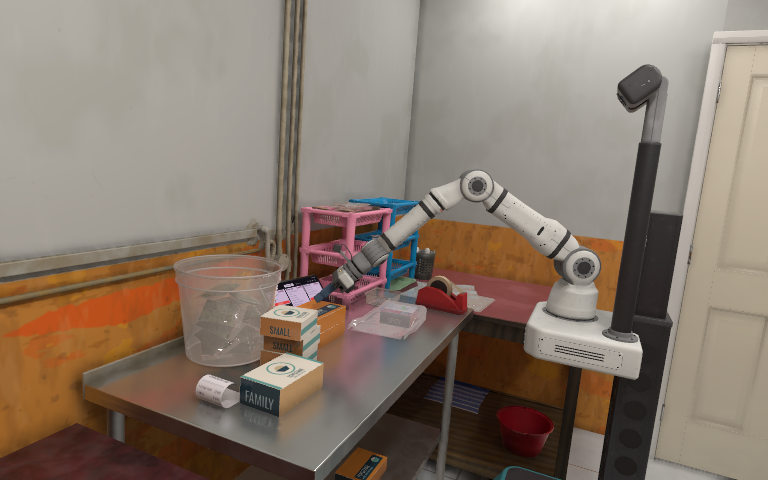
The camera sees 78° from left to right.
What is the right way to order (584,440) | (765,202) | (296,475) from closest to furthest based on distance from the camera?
(296,475) < (765,202) < (584,440)

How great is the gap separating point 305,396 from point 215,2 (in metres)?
1.120

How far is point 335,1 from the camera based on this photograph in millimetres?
1935

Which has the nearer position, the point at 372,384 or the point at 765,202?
the point at 372,384

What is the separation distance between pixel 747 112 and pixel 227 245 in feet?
7.440

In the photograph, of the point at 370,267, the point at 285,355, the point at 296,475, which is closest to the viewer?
the point at 296,475

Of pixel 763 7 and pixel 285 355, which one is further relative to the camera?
pixel 763 7

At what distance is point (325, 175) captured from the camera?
2.039m

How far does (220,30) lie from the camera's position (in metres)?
1.396

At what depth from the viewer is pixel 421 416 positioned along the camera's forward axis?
2413 mm

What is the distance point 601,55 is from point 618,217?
0.823 m

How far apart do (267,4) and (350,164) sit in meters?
0.819

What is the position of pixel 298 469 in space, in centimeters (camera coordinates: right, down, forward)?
(-15.8, 42.4, 87.9)

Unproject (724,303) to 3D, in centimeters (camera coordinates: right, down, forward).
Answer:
(158.2, 29.5, 221.0)

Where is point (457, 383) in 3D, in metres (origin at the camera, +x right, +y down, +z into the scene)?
(0.434, 0.848, 2.811)

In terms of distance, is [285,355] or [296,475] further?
[285,355]

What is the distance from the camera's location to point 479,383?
2.847 meters

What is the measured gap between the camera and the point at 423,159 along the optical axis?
2836mm

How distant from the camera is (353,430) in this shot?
3.297ft

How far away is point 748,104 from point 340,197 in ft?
6.092

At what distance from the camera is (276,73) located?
1.654 m

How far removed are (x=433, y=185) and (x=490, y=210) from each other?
1418mm

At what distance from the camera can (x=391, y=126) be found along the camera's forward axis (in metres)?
2.602
